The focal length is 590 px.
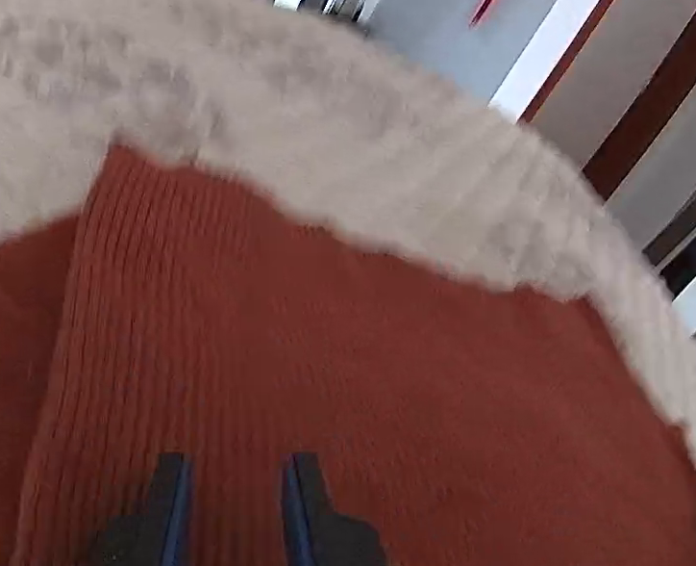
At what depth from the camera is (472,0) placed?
9.198 feet

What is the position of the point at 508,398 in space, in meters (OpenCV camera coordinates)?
(0.066, 0.045, 0.231)

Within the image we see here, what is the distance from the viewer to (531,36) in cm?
242.6

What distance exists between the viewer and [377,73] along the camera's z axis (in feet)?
1.952

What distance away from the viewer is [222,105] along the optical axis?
35.2 centimetres

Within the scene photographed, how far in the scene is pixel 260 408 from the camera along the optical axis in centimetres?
15.7

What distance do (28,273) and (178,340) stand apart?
5.1cm

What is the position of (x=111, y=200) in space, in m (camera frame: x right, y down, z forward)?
(-0.081, -0.029, 0.192)

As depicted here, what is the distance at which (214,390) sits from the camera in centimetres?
15.4

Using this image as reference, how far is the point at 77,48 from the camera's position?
0.314m

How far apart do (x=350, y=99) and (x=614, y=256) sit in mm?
323

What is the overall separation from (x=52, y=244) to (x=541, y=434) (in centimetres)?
19.5

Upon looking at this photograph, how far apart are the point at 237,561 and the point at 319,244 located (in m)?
0.149

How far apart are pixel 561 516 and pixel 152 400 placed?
149mm

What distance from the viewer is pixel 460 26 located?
2.856 meters

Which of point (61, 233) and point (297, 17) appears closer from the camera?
point (61, 233)

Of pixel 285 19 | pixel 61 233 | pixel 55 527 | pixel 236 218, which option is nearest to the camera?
pixel 55 527

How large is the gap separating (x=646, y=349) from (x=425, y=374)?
1.062 ft

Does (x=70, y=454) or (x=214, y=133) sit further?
(x=214, y=133)

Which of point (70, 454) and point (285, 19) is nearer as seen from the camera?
point (70, 454)

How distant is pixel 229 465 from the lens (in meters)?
0.137

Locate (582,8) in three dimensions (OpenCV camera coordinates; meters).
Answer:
(1.107, -1.223, 2.333)

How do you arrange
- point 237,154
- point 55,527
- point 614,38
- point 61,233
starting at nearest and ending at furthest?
1. point 55,527
2. point 61,233
3. point 237,154
4. point 614,38
